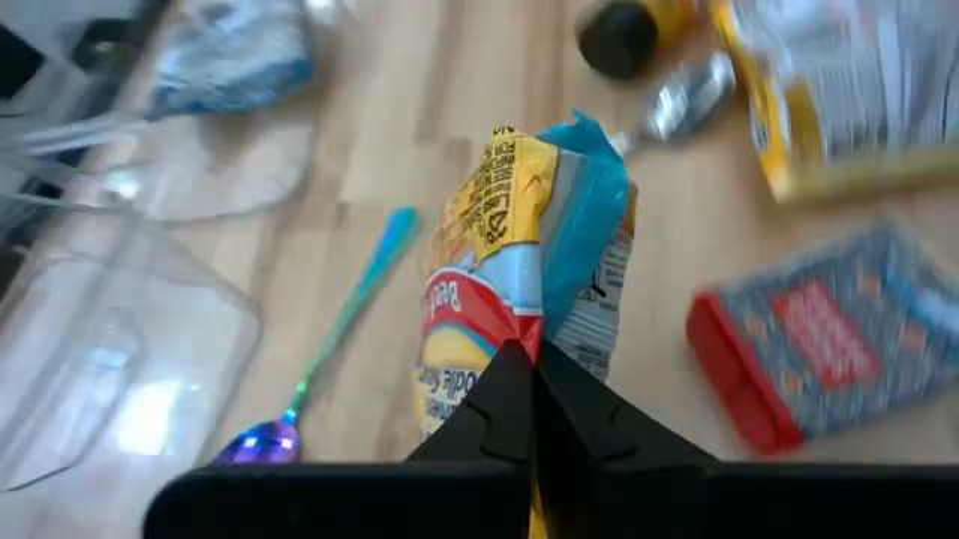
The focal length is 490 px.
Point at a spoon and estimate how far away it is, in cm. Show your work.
Pixel: (694, 92)
Endpoints: (658, 88), (695, 127)
Apparent span = sqrt((695 - 658)^2 + (127 - 88)^2) = 54 px
Actual span: about 3.0 cm
Depth = focal length * actual span / apparent span = 490 * 3.0 / 54 = 27.2 cm
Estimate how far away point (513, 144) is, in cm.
11.8
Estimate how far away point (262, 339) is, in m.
0.290
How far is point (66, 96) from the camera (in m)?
0.483
